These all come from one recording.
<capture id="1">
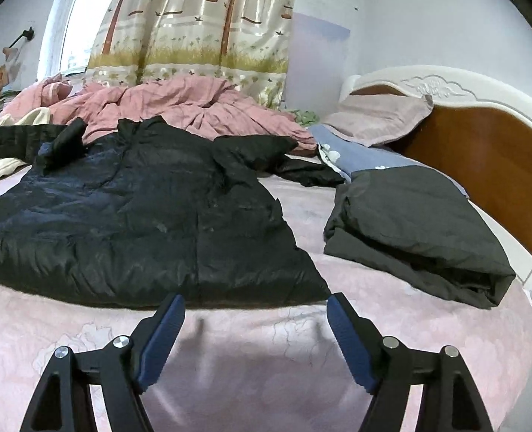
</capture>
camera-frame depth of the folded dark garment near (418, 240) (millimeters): 218
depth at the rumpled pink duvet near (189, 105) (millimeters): 683
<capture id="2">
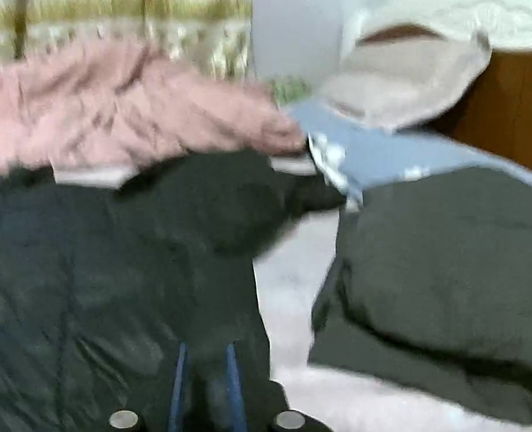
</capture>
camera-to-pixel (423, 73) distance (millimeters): 718
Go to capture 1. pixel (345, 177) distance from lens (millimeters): 544
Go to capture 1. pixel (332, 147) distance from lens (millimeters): 657
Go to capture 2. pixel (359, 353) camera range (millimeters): 211
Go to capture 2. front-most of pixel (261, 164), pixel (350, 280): pixel (350, 280)
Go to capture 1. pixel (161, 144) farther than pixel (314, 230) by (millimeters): 113
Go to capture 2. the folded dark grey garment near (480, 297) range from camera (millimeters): 203
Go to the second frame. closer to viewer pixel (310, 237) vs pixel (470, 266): pixel (470, 266)
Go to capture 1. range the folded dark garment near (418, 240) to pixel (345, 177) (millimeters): 349
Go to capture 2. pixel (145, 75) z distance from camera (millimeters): 752
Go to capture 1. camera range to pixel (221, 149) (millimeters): 434
